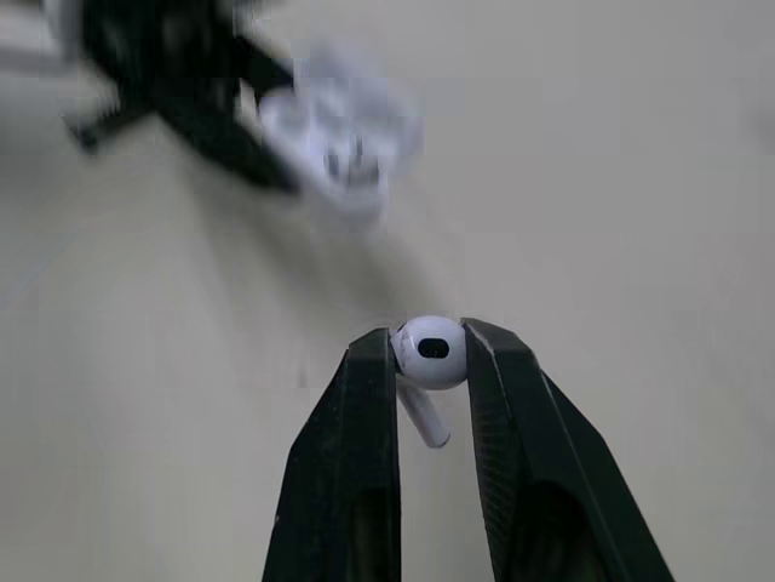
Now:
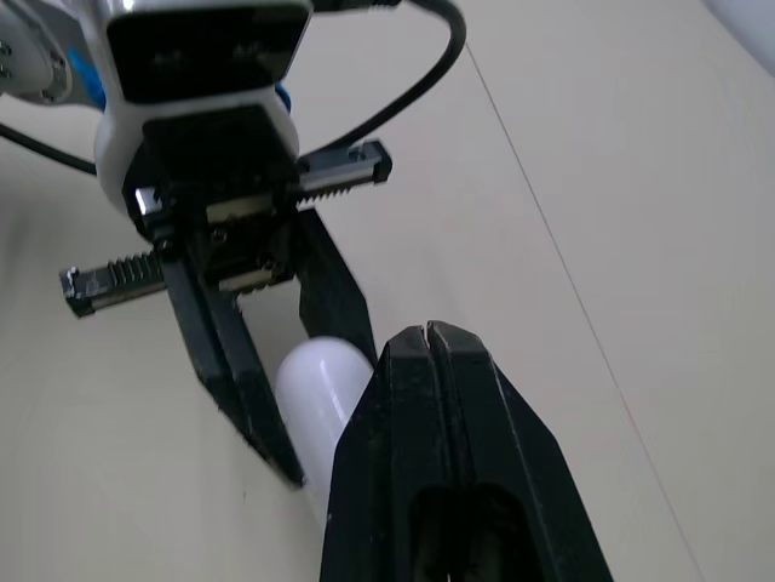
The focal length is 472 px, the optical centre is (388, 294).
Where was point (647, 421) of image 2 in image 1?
[582, 200]
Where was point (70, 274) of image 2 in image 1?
moved
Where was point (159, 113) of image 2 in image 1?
out of view
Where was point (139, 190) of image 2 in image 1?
moved
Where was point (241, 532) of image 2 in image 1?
[248, 347]
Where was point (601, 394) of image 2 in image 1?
[538, 188]
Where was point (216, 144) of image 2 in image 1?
out of view
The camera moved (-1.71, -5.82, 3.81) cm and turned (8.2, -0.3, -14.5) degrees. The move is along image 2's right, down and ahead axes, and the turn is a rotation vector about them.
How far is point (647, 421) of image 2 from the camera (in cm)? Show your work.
Same point in image 1: (582, 200)
Lens distortion: small
Without the rotation = (582, 200) rotated by (-8.2, 0.3, 14.5) degrees = (592, 319)
Shift in y = 319 − 421 = -102 px
Pixels from centre = 319 − 294 = 25 px
Depth = (focal length × move down − pixels from centre × move ahead) / shift = (472 × (-5.82) − 25 × 3.81) / (-102) = (-2747.04 − 95.25) / (-102) = -2842.29 / (-102) = 27.9 cm
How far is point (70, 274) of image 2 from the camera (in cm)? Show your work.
Same point in image 1: it moved, so can't triangulate
Depth by eye ≈ 13.5 cm
